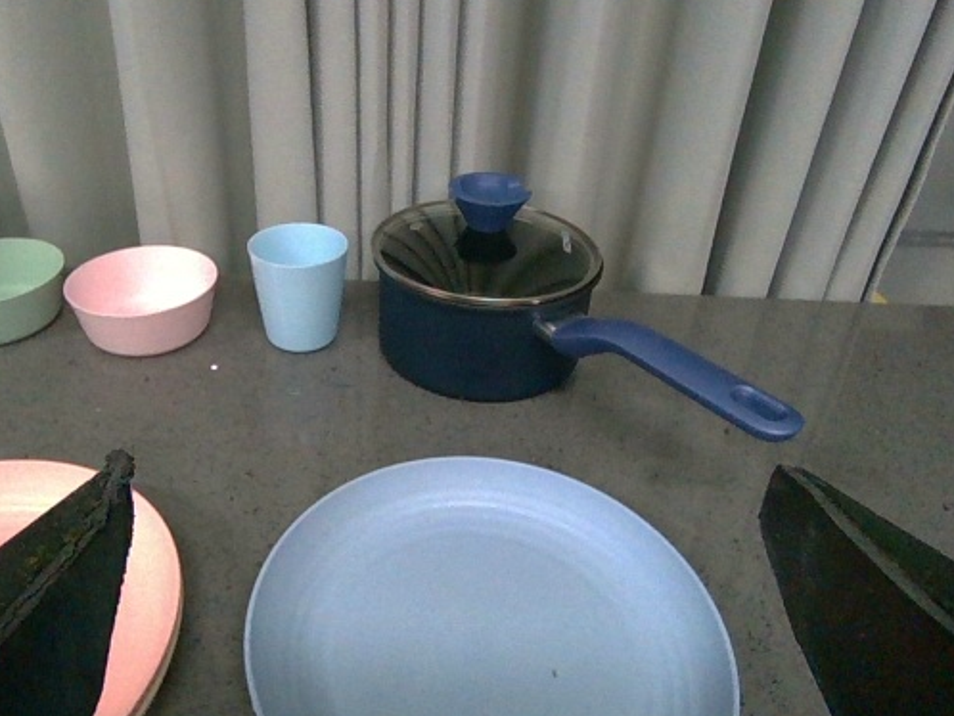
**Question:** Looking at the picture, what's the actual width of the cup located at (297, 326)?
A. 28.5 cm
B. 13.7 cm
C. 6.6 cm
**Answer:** C

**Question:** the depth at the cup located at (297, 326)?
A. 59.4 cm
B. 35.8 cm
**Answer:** A

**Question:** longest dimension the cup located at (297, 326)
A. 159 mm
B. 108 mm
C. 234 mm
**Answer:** B

